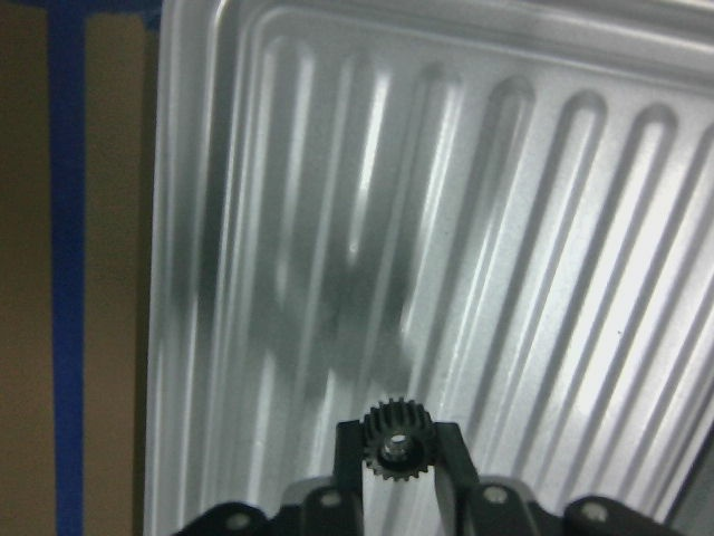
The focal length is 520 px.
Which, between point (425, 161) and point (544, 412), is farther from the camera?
point (544, 412)

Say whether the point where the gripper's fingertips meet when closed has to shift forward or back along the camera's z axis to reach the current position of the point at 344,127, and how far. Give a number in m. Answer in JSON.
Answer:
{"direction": "back", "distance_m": 0.019}

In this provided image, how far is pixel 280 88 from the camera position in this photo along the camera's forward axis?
13.7 centimetres

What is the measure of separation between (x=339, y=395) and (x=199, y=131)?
9.2cm

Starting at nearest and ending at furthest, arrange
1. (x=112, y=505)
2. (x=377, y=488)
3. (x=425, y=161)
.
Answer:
(x=377, y=488) → (x=425, y=161) → (x=112, y=505)

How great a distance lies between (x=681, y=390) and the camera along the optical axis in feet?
0.56

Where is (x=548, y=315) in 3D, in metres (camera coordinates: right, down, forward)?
(0.059, 0.015, 0.161)

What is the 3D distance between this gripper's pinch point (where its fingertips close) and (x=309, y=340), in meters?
0.04

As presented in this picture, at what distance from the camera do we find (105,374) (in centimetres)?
16.9

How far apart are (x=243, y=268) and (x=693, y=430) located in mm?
160

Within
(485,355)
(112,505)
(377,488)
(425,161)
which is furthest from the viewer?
(112,505)

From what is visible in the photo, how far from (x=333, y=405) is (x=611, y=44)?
0.13 meters

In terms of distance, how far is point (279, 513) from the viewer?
0.348 feet

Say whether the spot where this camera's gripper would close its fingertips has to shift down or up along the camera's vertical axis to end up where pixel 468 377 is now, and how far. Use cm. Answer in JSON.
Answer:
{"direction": "up", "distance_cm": 2.2}

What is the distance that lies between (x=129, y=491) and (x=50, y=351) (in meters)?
0.06

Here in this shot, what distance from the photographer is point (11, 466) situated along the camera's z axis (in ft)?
0.60

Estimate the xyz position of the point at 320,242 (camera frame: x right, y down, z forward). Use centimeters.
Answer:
(-1.1, -0.7, 15.2)

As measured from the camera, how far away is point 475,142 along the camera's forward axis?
143mm

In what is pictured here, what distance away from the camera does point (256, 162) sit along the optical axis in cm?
14.4

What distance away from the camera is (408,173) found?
0.14 metres

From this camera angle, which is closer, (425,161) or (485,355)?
(425,161)

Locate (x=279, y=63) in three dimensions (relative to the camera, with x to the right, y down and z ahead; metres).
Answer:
(-0.021, -0.053, 0.135)

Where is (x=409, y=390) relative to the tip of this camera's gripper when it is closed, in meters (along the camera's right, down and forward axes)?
(0.005, -0.018, 0.009)

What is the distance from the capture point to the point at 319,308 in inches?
6.26

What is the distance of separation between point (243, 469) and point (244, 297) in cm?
6.5

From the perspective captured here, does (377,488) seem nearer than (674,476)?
Yes

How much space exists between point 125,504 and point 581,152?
0.632 ft
